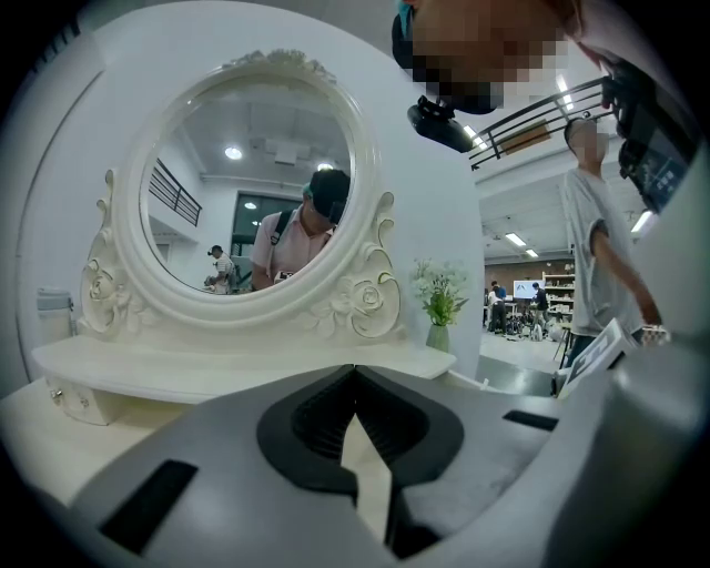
For the surface at (275, 270) versus the surface at (443, 328), the deeper object is the surface at (443, 328).
Along the camera's viewing axis, the surface at (225, 327) is 217 mm out.
Of the two, the surface at (369, 220) and the surface at (440, 156), the farther is the surface at (440, 156).
The distance between the lens and the surface at (327, 132) is 319 mm.
